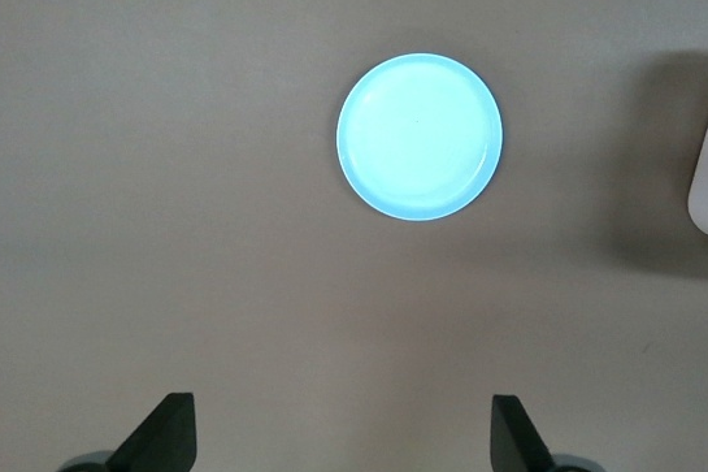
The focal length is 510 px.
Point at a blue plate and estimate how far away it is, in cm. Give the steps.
Pixel: (420, 130)
Opposite edges: (393, 216), (446, 57)
Apparent size = √((446 − 393)² + (216 − 57)²) = 168 px
True size ≈ 18.6 cm
Depth = focal length × true size ÷ apparent size = 510 × 18.6 ÷ 168 = 56.5 cm
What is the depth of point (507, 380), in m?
0.65
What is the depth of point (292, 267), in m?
0.63
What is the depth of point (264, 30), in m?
0.56
